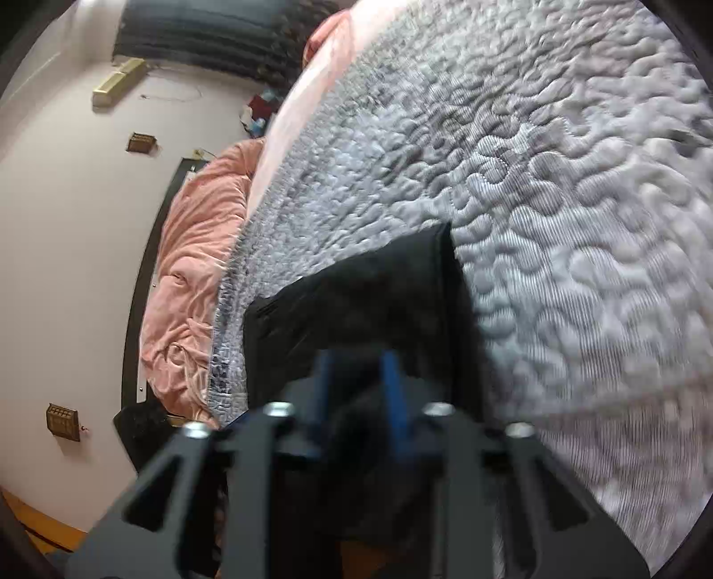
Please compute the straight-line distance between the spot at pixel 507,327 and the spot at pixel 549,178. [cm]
The distance is about 8.3 centimeters.

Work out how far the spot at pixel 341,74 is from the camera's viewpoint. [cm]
55.2 centimeters from the camera.

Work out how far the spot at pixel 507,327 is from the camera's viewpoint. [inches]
4.9 inches from the camera.

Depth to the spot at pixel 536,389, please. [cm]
That's 10.8 centimeters.

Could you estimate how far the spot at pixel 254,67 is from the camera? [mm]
The camera is 2139 millimeters from the spot at pixel 254,67.

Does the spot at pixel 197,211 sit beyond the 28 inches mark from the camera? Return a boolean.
True

